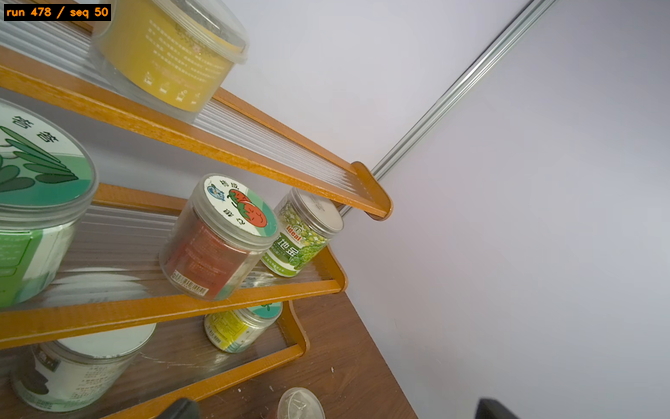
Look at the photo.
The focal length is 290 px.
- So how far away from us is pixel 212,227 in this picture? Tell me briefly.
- Maybe 9.4 inches.
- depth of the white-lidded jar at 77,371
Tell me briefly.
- Roughly 8.7 inches.
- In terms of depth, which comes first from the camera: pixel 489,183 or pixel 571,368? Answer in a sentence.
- Pixel 571,368 is the nearer one.
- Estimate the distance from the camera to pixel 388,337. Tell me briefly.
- Approximately 30.4 inches.
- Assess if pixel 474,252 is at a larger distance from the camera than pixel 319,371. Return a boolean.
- True
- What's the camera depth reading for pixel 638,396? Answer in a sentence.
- It's 19.7 inches away.
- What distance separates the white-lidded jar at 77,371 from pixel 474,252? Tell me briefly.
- Straight line: 28.5 inches.
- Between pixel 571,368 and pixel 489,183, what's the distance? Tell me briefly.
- roughly 15.6 inches
